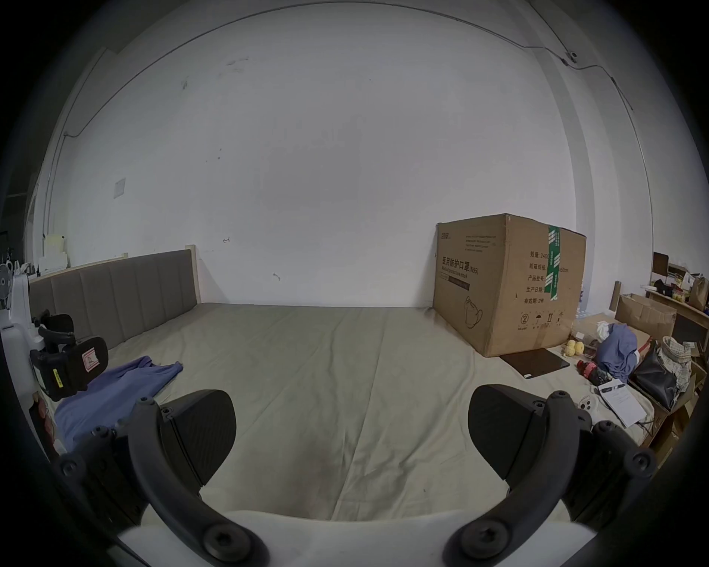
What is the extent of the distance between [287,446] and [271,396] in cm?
16.0

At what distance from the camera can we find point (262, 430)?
34.0 centimetres

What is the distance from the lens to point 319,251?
1149mm

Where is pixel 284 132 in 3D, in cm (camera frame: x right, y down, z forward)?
(-40.8, -88.5, 99.6)

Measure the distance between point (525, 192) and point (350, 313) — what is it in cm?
144.8

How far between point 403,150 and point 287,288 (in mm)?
1036

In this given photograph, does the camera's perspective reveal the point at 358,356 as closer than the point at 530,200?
Yes

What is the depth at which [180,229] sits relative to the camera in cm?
109.0

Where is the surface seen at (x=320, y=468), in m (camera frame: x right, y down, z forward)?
(-0.059, 0.318, 0.271)

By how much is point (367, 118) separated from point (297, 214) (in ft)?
2.295

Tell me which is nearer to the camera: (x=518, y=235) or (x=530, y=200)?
(x=518, y=235)

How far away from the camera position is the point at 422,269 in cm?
118.0

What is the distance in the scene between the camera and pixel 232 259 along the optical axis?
1145 mm

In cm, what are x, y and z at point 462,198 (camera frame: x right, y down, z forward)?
(64.0, -50.4, 109.1)

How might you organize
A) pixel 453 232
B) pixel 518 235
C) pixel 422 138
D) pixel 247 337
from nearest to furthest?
pixel 518 235 < pixel 247 337 < pixel 453 232 < pixel 422 138

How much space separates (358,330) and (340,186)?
76.0 cm

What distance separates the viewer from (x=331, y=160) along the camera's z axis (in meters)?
1.043

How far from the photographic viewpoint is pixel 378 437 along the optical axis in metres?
0.347

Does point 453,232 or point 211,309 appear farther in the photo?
point 211,309

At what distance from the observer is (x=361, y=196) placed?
1.091 metres

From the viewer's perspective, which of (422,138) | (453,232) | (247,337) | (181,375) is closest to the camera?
(181,375)

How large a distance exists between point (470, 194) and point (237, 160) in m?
1.419

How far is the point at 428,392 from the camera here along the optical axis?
0.478 meters
